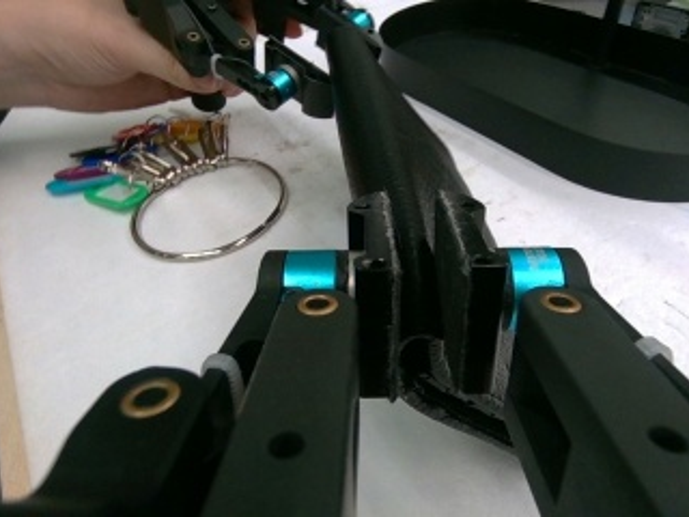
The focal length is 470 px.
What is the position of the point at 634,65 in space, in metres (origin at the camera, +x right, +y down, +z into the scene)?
(0.221, -0.147, 0.341)

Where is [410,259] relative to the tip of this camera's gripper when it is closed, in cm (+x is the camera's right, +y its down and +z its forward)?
(-0.1, -0.8, -0.8)

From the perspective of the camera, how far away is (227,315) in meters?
0.21

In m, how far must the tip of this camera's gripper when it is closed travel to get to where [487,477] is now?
0.08

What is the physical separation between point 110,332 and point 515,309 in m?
0.19

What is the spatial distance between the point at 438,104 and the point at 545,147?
0.09m

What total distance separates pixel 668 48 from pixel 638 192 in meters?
0.16

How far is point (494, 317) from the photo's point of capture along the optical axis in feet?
0.28

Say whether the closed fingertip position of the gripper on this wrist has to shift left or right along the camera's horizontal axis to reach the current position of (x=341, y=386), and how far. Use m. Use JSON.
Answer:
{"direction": "left", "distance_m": 0.016}

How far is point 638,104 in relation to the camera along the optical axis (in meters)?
0.31

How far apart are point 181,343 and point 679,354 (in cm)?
20.1

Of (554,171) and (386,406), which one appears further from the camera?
(554,171)

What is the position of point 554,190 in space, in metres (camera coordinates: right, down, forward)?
(0.117, -0.038, 0.252)

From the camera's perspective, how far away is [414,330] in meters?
0.10

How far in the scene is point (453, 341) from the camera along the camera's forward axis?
0.09 m

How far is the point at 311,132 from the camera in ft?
1.06

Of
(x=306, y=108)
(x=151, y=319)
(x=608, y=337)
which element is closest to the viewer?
(x=608, y=337)

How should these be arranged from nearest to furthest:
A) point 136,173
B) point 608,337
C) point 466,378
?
point 608,337
point 466,378
point 136,173

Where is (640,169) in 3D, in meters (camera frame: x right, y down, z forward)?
(0.151, -0.046, 0.229)

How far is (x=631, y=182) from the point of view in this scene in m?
0.23

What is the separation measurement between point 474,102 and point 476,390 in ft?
0.80

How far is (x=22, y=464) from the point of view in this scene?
172mm

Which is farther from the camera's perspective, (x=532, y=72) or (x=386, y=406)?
(x=532, y=72)

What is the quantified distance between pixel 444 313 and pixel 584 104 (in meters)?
0.29

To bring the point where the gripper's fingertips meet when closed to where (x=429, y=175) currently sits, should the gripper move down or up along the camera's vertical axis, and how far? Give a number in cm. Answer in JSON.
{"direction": "up", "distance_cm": 3.2}

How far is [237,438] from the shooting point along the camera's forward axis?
0.05m
